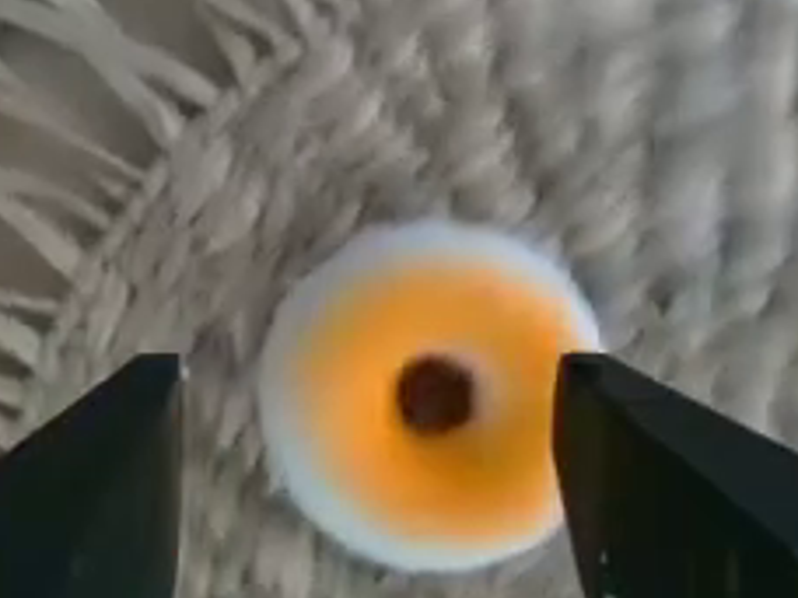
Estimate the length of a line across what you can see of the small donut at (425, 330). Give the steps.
Real span: about 4.8 cm
Edge pixels: (381, 565), (459, 224)
Apparent span = sqrt((459 - 381)^2 + (565 - 224)^2) = 350 px
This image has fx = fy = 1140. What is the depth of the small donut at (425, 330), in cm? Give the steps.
Depth = focal length * real span / apparent span = 1140 * 4.8 / 350 = 15.6 cm
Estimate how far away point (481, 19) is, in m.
0.170
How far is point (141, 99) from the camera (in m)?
0.170
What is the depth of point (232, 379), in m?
0.172
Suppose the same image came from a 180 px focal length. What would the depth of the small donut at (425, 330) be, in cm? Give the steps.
Depth = focal length * real span / apparent span = 180 * 4.8 / 350 = 2.5 cm
